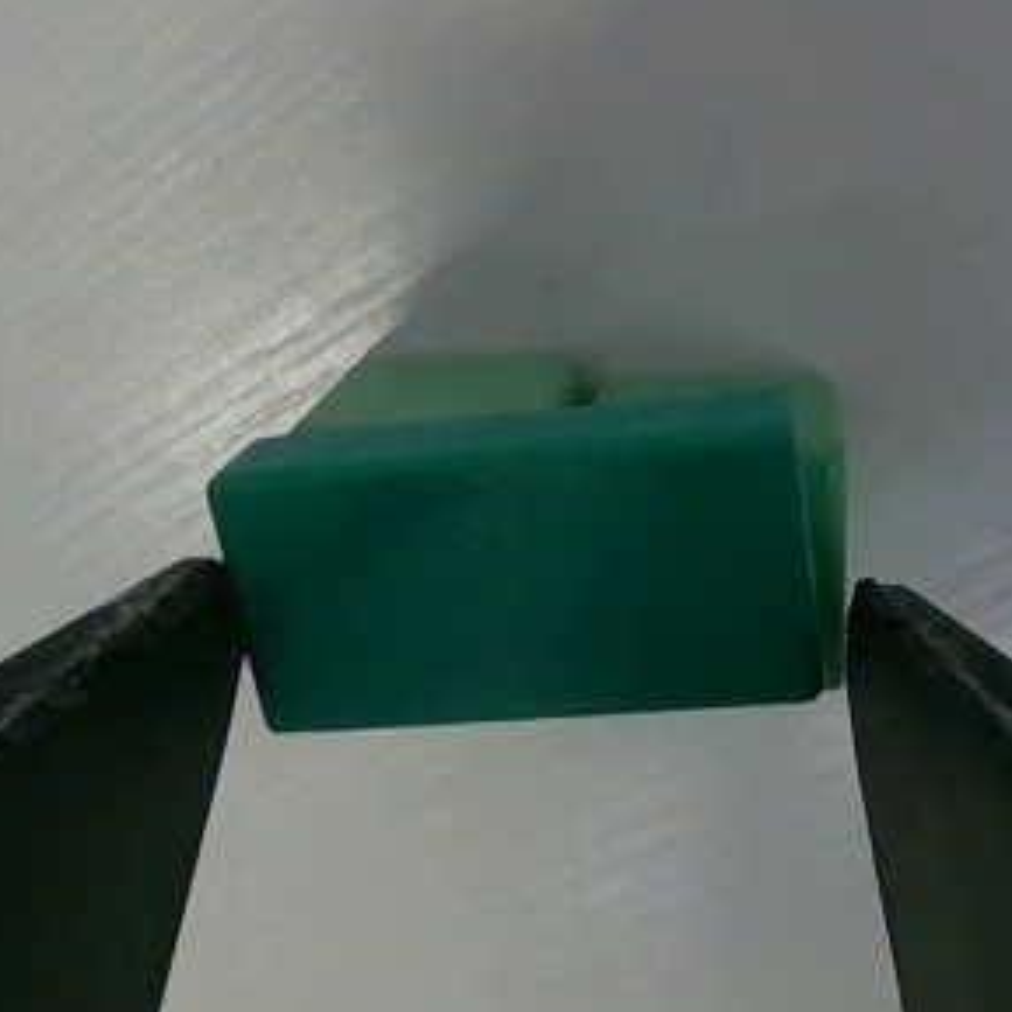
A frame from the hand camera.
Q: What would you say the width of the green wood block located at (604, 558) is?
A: 3.2 centimetres
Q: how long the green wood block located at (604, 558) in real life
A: 5.8 centimetres
